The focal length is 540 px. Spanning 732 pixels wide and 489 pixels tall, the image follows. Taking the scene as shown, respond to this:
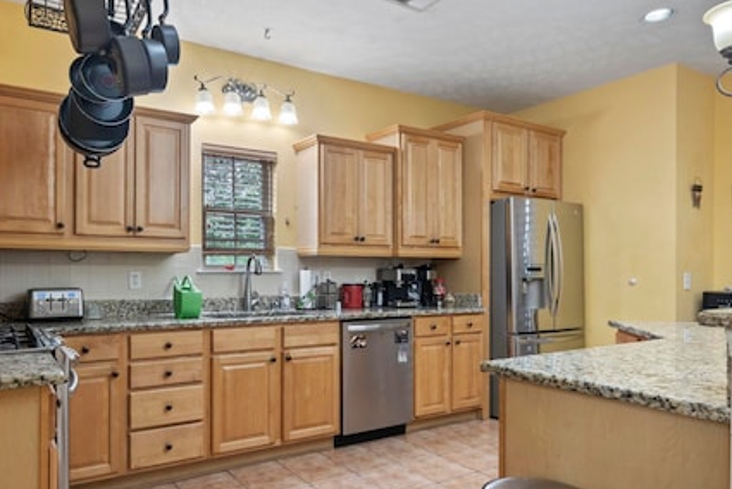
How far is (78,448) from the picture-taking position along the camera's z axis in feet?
8.45

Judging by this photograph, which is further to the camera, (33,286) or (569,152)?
(569,152)

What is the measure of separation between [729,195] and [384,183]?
2.76m

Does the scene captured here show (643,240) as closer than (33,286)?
No

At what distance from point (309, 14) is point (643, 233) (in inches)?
120

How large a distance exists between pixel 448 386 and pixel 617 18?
8.81 ft

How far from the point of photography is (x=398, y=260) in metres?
4.66

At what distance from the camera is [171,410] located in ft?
9.40

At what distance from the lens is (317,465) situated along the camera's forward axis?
323 cm

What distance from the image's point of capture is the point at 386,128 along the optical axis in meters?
4.56

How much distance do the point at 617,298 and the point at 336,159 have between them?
2564mm

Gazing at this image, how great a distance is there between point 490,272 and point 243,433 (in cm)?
232

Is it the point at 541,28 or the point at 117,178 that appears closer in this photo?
the point at 117,178

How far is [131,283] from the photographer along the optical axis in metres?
3.33

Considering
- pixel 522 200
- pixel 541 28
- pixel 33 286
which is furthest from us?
pixel 522 200

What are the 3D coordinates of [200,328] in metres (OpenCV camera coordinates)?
(-0.95, 0.48, 2.98)

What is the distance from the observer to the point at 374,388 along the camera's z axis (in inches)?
144

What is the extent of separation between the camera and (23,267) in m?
2.97

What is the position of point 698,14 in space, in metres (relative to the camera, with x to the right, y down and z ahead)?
(2.02, -1.40, 3.59)

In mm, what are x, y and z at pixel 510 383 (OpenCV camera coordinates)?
(405, 396, 1556)

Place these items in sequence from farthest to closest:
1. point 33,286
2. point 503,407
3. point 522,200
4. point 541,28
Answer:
point 522,200
point 541,28
point 33,286
point 503,407

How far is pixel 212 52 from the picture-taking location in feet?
12.5

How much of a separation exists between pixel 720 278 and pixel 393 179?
277 cm
